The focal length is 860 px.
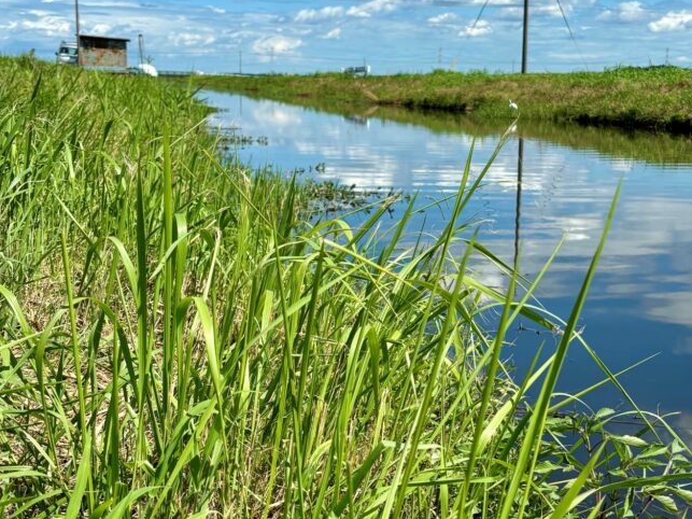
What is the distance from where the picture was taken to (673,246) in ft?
25.8

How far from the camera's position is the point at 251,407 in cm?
230

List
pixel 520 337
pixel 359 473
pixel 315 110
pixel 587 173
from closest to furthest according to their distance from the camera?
pixel 359 473, pixel 520 337, pixel 587 173, pixel 315 110

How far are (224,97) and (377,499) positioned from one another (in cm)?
4632

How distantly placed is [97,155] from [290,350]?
115 inches

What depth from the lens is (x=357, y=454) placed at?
2.41 metres

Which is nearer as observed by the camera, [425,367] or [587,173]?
[425,367]

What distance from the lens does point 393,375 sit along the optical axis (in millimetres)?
2507

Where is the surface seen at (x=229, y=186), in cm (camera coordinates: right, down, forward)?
(-64, -41, 483)

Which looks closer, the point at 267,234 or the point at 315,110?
the point at 267,234

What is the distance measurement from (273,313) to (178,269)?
35.0 inches

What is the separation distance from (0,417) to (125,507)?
2.78ft

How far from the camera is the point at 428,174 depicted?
41.3 feet

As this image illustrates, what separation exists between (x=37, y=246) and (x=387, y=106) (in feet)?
117

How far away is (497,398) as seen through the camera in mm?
3692

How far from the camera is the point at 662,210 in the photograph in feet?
32.4

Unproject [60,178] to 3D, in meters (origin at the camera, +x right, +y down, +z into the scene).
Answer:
(-1.36, -0.39, 4.21)

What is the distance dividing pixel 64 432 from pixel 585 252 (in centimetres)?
573

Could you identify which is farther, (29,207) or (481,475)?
(29,207)

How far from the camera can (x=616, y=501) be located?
9.20 feet

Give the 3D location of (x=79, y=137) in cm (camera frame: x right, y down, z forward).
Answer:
(-154, -71, 508)

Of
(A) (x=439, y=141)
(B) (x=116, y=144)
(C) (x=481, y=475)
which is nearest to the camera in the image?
(C) (x=481, y=475)

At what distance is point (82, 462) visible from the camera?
5.30 ft
